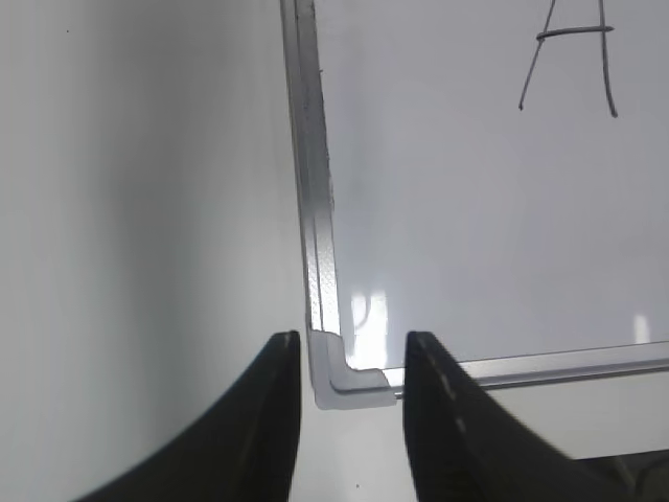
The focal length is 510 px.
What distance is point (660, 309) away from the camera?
319mm

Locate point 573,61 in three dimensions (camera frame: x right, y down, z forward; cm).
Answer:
(14.2, -10.3, 30.8)

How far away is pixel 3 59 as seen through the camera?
0.28m

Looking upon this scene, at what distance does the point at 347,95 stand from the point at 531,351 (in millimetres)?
189

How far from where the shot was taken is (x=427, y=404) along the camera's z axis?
95 mm

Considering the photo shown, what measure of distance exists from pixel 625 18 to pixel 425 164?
0.15 meters

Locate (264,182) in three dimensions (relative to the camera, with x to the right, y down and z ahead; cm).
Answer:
(-4.1, -3.0, 29.9)

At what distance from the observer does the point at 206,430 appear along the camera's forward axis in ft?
0.25

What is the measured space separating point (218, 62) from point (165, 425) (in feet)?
0.69

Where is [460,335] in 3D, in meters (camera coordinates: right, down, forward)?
(0.076, 0.061, 0.310)

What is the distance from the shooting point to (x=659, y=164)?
1.034 feet

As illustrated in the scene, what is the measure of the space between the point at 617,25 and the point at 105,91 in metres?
0.30

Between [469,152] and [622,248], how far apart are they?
0.365 ft

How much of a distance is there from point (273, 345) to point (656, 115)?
30.9 cm

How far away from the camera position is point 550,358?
314mm

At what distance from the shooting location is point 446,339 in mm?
309

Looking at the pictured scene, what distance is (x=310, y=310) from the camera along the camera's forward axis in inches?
11.82

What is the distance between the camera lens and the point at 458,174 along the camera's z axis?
0.31 metres
